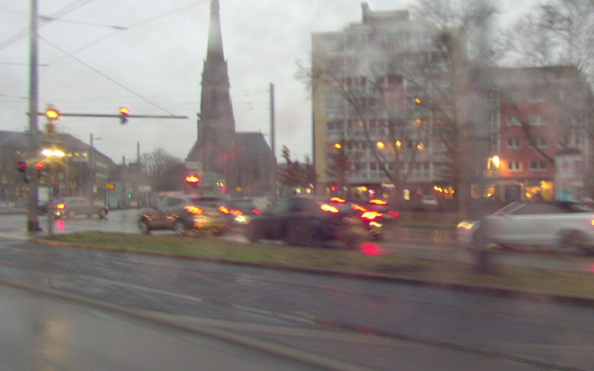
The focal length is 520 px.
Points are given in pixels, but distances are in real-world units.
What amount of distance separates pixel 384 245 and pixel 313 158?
138 ft

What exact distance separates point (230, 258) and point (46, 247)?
899 cm

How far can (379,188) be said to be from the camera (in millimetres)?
67068

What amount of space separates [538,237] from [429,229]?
12613 mm

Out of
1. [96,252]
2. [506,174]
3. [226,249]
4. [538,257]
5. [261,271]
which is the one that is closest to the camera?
[261,271]

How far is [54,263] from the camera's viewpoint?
43.0 ft

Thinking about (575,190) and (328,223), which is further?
(575,190)

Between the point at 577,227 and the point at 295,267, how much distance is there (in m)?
7.37

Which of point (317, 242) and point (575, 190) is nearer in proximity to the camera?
point (317, 242)

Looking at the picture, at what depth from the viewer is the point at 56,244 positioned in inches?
695

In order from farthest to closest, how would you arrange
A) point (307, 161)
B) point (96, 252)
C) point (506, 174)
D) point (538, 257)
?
point (506, 174), point (307, 161), point (96, 252), point (538, 257)

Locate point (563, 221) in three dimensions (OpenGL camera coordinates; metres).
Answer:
(6.79, -0.88, -12.53)

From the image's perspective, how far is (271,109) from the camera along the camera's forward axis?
41.2 m

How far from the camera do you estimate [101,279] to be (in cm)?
1023

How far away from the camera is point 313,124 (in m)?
69.1

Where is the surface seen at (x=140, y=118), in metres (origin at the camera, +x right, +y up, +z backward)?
(-8.33, 3.52, -28.90)

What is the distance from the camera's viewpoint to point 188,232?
19.2 meters

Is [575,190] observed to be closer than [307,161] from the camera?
Yes

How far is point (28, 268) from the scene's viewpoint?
12.1 metres

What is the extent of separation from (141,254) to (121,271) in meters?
2.88

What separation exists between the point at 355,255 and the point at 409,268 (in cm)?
261

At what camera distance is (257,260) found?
1139 cm

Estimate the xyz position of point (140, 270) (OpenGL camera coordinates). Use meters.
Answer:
(-3.34, -1.78, -11.54)
